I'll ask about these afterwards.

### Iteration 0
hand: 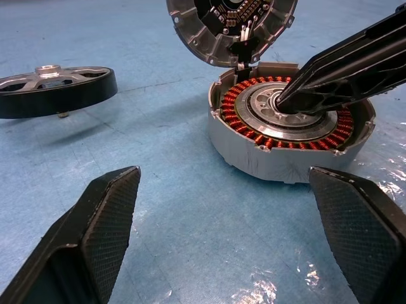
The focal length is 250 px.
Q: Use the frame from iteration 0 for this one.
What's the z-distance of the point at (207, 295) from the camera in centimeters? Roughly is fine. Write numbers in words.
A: Ten centimetres

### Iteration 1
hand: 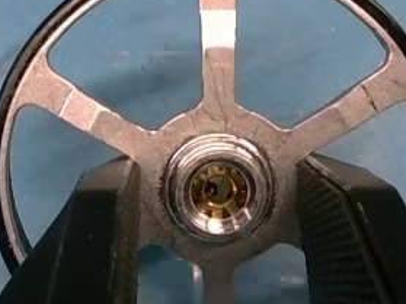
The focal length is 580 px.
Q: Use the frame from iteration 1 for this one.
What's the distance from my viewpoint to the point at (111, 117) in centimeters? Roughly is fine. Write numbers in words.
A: Ten centimetres
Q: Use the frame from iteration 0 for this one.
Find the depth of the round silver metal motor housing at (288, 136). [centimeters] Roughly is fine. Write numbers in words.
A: Thirteen centimetres
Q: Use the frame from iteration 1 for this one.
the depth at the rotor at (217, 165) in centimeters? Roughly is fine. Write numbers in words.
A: Ten centimetres
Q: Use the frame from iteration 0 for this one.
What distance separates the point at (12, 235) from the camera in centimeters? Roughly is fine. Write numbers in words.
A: Twelve centimetres
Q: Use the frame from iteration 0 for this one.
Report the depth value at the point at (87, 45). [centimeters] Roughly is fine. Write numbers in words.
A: Twenty-eight centimetres
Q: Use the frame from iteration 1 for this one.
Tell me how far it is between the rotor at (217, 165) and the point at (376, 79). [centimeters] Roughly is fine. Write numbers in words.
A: Three centimetres
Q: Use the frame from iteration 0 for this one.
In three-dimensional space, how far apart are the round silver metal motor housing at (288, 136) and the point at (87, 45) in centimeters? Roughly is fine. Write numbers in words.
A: Twenty-six centimetres
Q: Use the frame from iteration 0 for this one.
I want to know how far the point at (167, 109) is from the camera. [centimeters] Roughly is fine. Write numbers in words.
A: Twenty centimetres
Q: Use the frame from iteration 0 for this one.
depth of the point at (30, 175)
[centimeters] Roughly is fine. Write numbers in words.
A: Fifteen centimetres
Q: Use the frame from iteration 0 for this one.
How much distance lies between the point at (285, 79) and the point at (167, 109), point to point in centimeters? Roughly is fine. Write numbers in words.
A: Nine centimetres
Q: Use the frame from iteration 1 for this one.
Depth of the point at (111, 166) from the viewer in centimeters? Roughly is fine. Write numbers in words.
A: Nine centimetres
